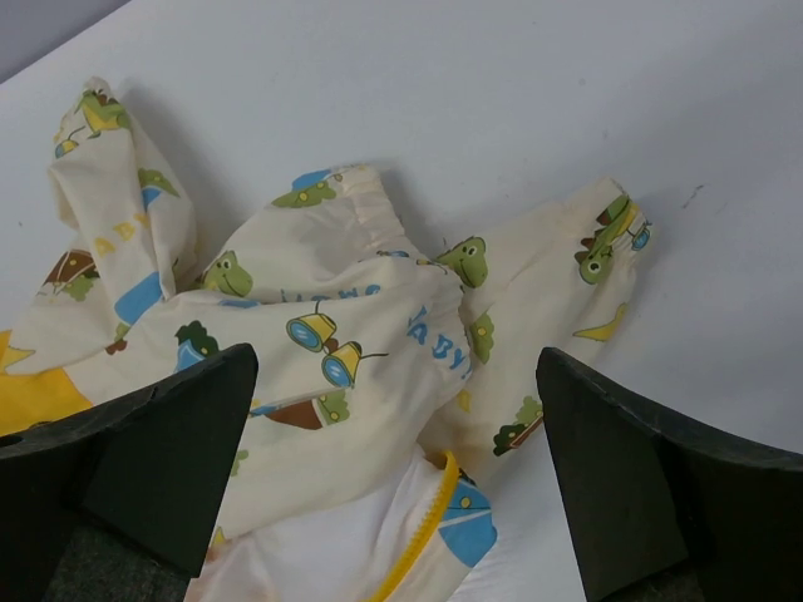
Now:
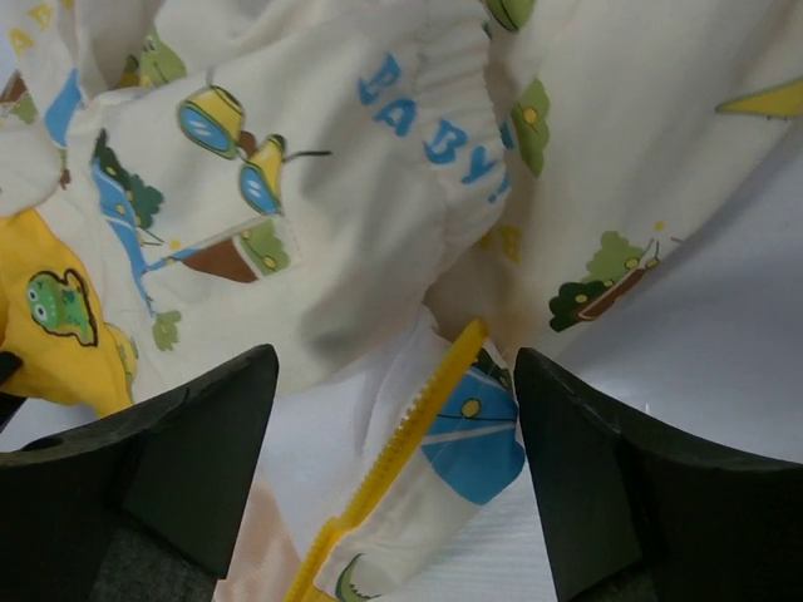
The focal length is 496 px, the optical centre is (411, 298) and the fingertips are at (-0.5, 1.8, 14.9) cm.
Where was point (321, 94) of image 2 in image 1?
[387, 323]
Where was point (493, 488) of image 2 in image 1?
[479, 554]
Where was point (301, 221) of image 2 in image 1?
[365, 391]
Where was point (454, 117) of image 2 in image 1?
[446, 333]
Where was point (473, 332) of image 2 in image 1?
[452, 457]
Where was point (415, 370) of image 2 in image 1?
[419, 484]
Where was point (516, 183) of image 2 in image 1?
[474, 368]
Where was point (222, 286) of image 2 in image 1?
[293, 432]
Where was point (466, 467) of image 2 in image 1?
[464, 541]
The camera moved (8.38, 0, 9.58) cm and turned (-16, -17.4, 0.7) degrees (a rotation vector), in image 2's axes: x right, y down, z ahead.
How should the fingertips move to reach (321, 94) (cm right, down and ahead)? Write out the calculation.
In image 1: (387, 323)
Lens distortion: small
Without the rotation = (387, 323) rotated by (16, 17.4, -0.7) degrees = (542, 179)
Parallax in x = 542 - 321 = 221 px
Pixels from centre = 542 - 411 = 131 px
Depth = (focal length * move right - pixels from centre * move ahead) / parallax = (496 * 8.38 - 131 * 9.58) / 221 = (4156.48 - 1254.98) / 221 = 2901.5 / 221 = 13.1 cm
Right of the camera = (x - centre x) * depth / focal length = (321 - 411) * 13.1 / 496 = -2.4 cm
Down from the camera = (y - centre y) * depth / focal length = (94 - 298) * 13.1 / 496 = -5.4 cm
Offset = (right, down, depth) - fingertips = (-2.4, -5.4, 13.1) - (-0.5, 1.8, 14.9) = (-1.9, -7.2, -1.8) cm
Is that point where the fingertips would close? no
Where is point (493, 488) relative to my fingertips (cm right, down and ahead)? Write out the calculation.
In image 1: (479, 554)
Lens distortion: small
Without the rotation = (479, 554) rotated by (16, 17.4, -0.7) degrees = (632, 409)
Parallax in x = 632 - 493 = 139 px
Pixels from centre = 632 - 411 = 221 px
Depth = (focal length * move right - pixels from centre * move ahead) / parallax = (496 * 8.38 - 221 * 9.58) / 139 = (4156.48 - 2117.18) / 139 = 2039.3 / 139 = 14.7 cm
Right of the camera = (x - centre x) * depth / focal length = (493 - 411) * 14.7 / 496 = 2.4 cm
Down from the camera = (y - centre y) * depth / focal length = (488 - 298) * 14.7 / 496 = 5.6 cm
Offset = (right, down, depth) - fingertips = (2.4, 5.6, 14.7) - (-0.5, 1.8, 14.9) = (2.9, 3.8, -0.2) cm
Is that point where the fingertips would close? no
